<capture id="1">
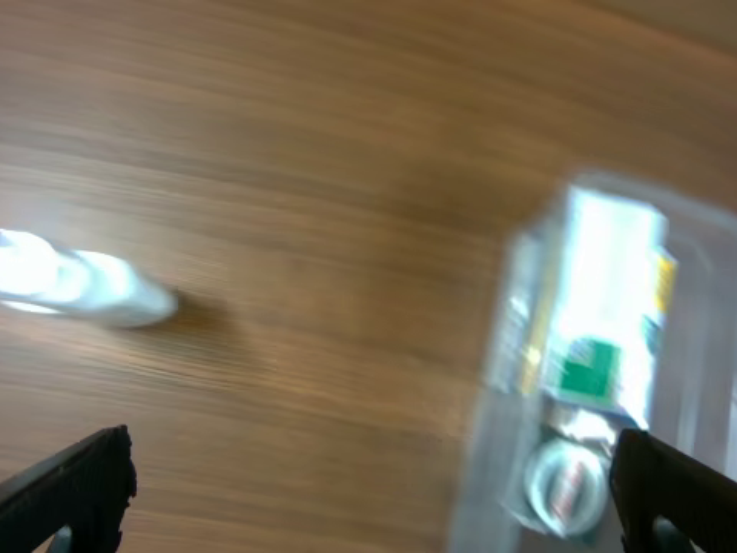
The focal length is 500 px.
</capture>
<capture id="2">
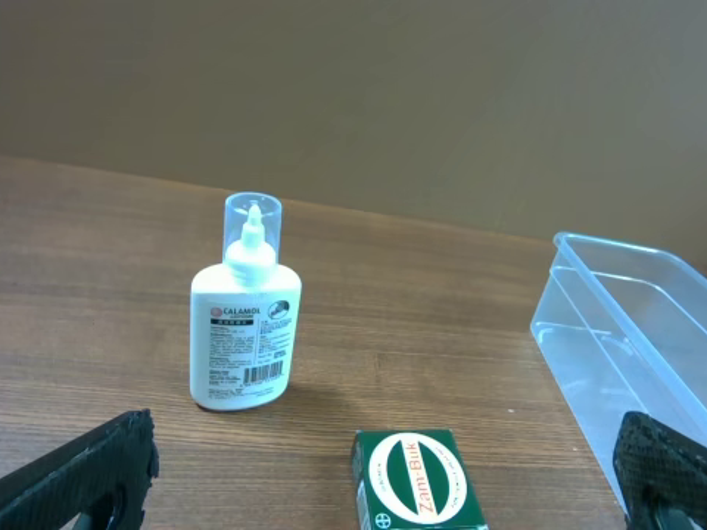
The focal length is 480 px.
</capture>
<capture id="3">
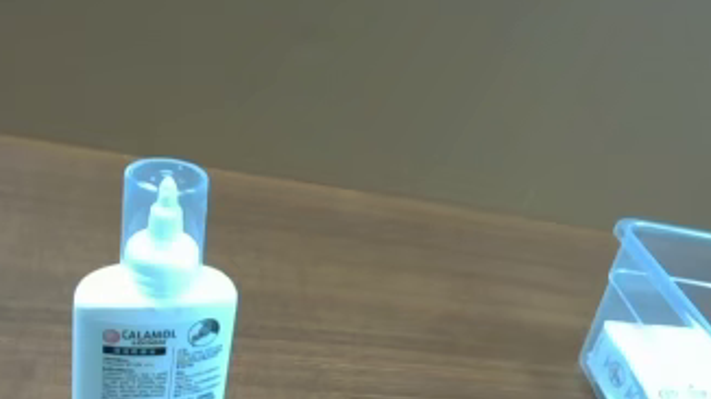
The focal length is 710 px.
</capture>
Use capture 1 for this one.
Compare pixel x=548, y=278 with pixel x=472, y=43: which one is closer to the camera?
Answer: pixel x=548, y=278
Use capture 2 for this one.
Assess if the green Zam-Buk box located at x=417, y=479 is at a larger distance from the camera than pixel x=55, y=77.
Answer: No.
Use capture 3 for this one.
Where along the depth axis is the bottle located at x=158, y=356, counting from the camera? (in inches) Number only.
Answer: 10.6
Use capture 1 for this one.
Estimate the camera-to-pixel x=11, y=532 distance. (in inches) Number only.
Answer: 2.6
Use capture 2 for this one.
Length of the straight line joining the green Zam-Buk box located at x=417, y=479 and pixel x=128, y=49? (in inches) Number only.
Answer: 20.5
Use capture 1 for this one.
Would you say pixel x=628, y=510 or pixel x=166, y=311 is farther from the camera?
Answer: pixel x=166, y=311
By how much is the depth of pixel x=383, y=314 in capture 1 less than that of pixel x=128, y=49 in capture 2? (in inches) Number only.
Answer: 6.4
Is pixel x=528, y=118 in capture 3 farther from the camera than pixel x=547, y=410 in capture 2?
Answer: Yes.
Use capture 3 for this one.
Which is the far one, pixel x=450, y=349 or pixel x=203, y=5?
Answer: pixel x=203, y=5
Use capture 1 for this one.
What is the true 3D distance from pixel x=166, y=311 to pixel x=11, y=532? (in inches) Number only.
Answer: 11.2
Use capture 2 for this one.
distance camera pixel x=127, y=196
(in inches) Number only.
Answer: 21.6
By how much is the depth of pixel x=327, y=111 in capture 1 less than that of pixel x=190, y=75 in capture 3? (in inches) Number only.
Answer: 7.8
